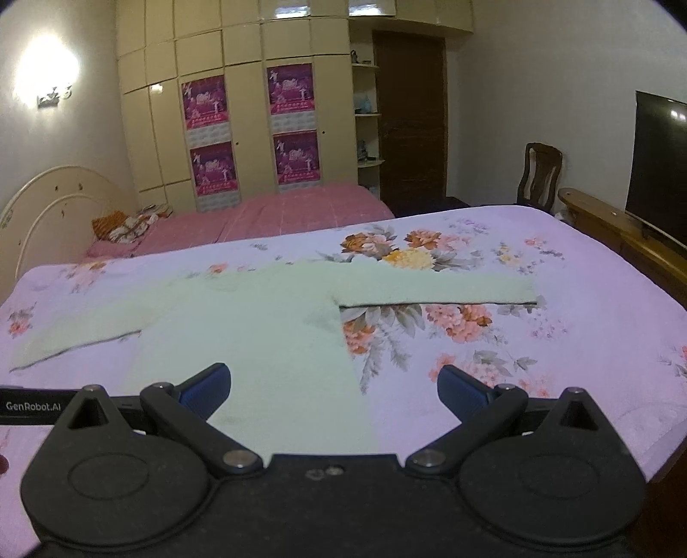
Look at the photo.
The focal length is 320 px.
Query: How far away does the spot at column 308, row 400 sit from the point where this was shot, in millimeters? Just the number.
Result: 393
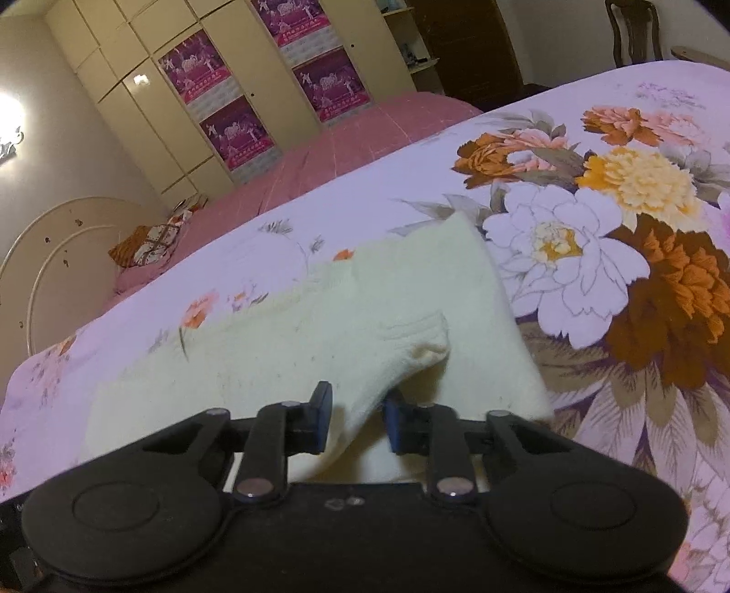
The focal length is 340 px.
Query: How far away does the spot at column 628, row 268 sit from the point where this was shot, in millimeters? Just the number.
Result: 161
